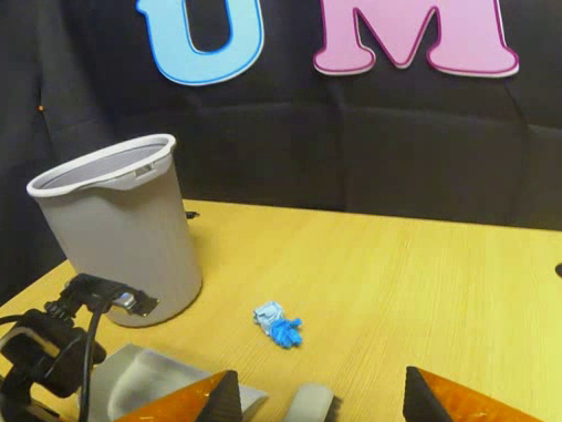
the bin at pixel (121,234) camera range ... 39.4 centimetres
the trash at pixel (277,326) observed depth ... 42.0 centimetres
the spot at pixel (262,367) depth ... 37.5 centimetres
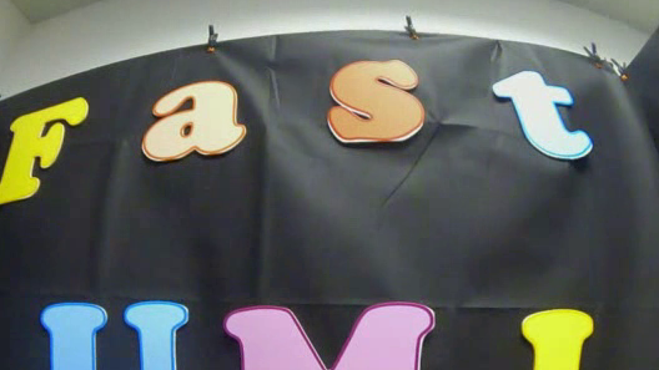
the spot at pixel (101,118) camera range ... 78.3 centimetres
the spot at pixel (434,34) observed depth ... 82.5 centimetres
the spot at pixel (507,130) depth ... 72.8 centimetres
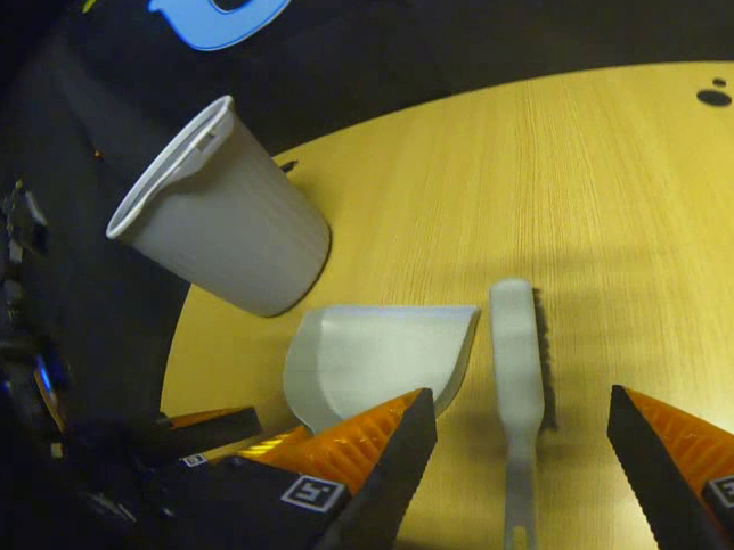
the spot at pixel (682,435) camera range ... 7.4 centimetres
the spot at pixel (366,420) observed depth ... 13.4 centimetres
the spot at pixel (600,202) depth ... 29.9 centimetres
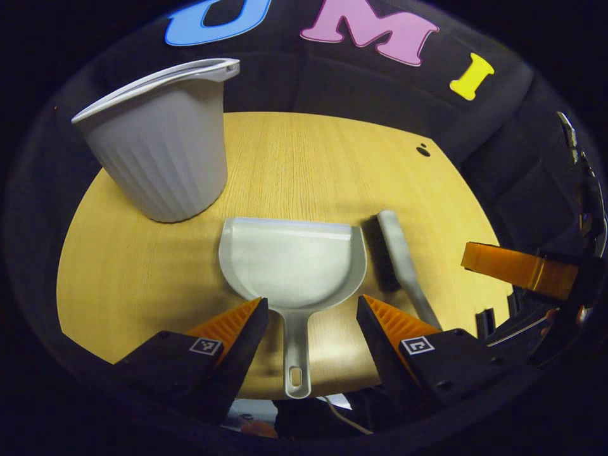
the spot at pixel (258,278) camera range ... 23.4 centimetres
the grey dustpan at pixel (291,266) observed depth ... 25.0 centimetres
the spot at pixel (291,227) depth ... 27.0 centimetres
